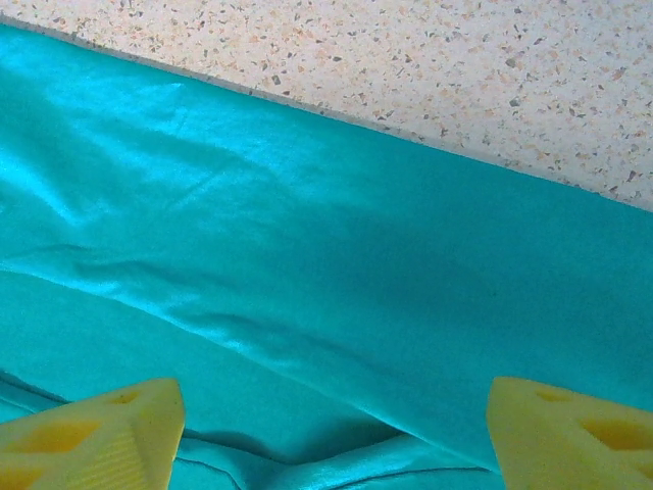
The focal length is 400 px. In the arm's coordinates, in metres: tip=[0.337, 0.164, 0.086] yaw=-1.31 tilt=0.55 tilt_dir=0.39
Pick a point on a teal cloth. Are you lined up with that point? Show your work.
Teal cloth: pixel (334, 281)
Spot straight below the gripper: (346, 348)
Error right in the image ≈ -0.004 m
Error up in the image ≈ 0.027 m
Image right, in the arm's axes = (cos(yaw), sin(yaw)) = (cos(-1.31), sin(-1.31)) = (0.258, -0.966)
Image up, in the arm's axes = (-sin(yaw), cos(yaw)) = (0.966, 0.258)
Move = error right · image right + error up · image up = -0.004 · (0.258, -0.966) + 0.027 · (0.966, 0.258) = (0.025, 0.011) m
New position = tip + move = (0.337, 0.164) + (0.025, 0.011) = (0.362, 0.175) m
Length of the move = √(0.025² + 0.011²) = 0.027 m
Lined up (within 0.02 m)? 0.027 ≥ 0.02, so no
